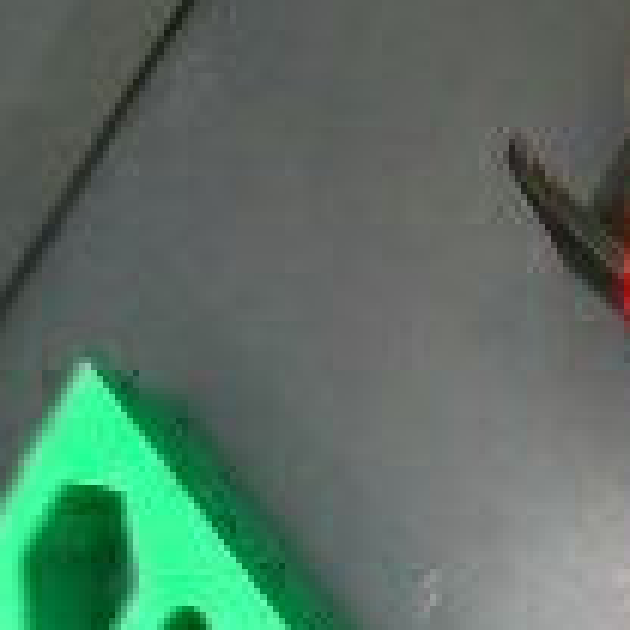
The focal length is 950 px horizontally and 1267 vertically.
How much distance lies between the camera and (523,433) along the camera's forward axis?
0.336 meters

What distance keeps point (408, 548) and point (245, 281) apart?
0.378 ft

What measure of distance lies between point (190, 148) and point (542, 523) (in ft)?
0.683

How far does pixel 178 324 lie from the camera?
420 millimetres

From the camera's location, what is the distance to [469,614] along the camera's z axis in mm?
331

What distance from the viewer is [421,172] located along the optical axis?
0.379 meters

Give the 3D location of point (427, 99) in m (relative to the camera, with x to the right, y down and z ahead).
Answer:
(0.046, -0.066, 0.384)

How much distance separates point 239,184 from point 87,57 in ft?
0.297

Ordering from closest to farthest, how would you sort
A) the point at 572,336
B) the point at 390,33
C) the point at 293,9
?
the point at 572,336
the point at 390,33
the point at 293,9

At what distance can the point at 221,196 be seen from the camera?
0.424 meters

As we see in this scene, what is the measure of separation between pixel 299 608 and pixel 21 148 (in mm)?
223

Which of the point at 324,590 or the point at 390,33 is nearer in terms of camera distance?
the point at 324,590

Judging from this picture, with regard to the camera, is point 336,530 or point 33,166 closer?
point 336,530

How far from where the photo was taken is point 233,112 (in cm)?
43.1

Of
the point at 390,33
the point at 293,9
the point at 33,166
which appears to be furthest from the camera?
the point at 33,166

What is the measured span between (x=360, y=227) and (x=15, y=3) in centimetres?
18.0

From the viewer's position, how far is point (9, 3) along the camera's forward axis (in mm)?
439

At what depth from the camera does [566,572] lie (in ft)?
1.044

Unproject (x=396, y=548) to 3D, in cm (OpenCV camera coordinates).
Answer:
(3.1, 6.4, 35.0)

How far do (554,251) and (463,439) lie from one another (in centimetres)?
6.2

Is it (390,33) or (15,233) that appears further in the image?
(15,233)

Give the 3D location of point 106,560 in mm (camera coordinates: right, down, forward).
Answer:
(-84, 75, 399)

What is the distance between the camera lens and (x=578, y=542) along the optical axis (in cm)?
31.8
